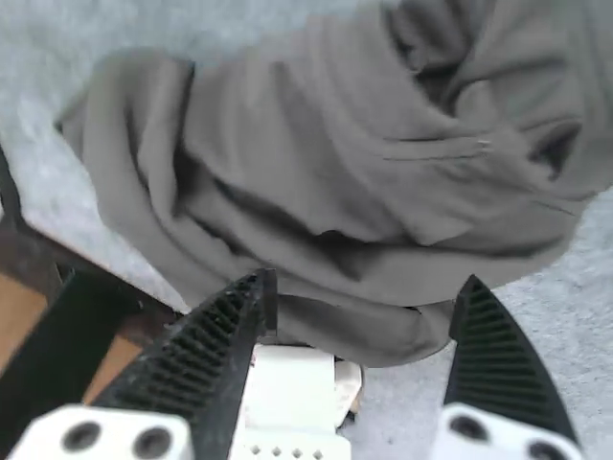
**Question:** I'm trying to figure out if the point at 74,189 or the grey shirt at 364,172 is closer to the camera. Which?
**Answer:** grey shirt at 364,172

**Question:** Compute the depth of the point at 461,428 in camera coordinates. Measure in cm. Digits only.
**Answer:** 7.6

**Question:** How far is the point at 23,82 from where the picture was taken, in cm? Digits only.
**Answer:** 17.3

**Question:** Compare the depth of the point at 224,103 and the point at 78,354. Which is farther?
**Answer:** point at 78,354

